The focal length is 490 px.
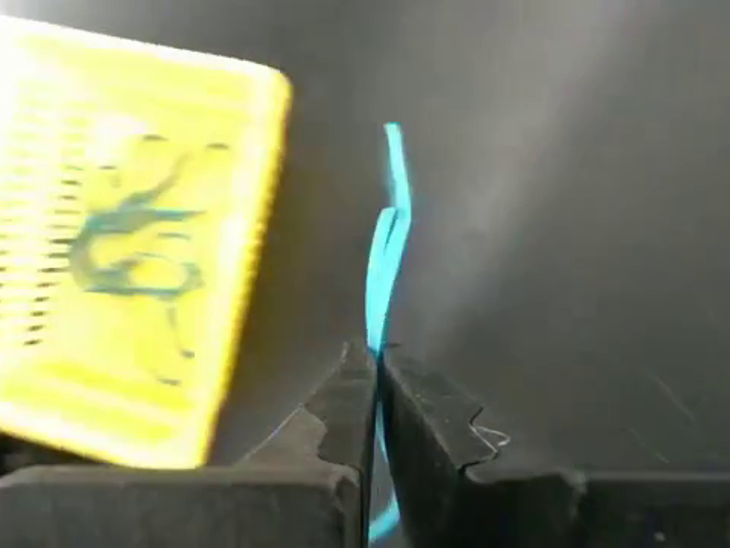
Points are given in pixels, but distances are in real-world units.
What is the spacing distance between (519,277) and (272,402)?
13.3cm

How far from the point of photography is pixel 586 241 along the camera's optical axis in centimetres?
23.0

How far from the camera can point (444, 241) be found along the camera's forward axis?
233 millimetres

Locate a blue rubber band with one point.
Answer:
[384, 244]

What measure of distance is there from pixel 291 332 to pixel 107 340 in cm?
9.3

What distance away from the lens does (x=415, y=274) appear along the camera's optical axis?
0.234 meters

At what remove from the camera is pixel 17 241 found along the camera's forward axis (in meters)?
0.206

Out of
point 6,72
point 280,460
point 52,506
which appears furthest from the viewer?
point 6,72

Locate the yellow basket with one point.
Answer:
(238,303)

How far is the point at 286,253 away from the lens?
236 mm

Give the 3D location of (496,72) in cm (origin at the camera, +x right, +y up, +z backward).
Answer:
(5.9, 9.1, -22.7)

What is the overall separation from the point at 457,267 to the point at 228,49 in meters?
0.149

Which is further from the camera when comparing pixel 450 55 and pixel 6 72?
pixel 450 55

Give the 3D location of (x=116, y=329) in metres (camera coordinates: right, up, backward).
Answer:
(-0.124, -0.028, -0.237)

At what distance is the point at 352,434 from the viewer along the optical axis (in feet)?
0.217

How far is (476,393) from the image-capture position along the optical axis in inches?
9.29

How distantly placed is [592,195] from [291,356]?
0.520 ft

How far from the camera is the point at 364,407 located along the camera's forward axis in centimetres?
7.4
